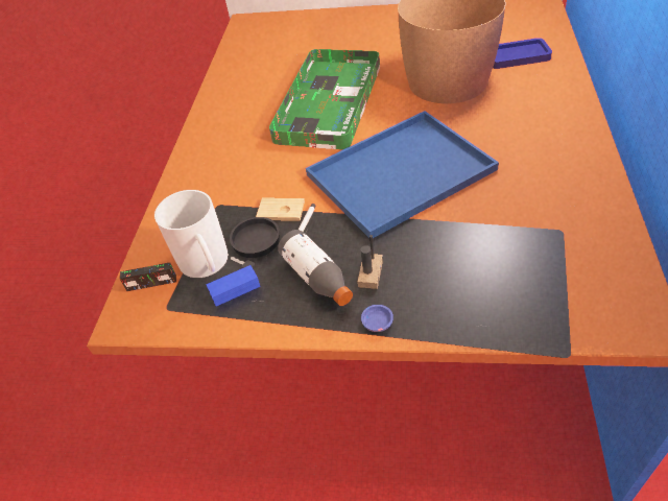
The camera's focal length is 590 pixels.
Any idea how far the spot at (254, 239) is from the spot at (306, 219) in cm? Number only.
10.6
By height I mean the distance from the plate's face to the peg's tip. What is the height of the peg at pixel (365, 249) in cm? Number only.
5.4
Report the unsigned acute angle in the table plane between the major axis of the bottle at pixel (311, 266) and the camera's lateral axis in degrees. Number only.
55
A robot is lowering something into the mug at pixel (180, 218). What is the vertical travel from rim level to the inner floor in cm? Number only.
12.5
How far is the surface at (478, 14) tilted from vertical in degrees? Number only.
5
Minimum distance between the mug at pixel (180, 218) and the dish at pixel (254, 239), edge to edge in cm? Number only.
0.9
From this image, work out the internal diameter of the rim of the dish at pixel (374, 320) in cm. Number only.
4.5
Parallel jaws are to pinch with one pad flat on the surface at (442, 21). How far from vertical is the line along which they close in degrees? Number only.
84
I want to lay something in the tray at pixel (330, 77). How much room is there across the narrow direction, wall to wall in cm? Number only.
17.9
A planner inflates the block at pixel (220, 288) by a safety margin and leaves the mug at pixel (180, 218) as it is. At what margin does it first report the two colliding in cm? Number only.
1.6
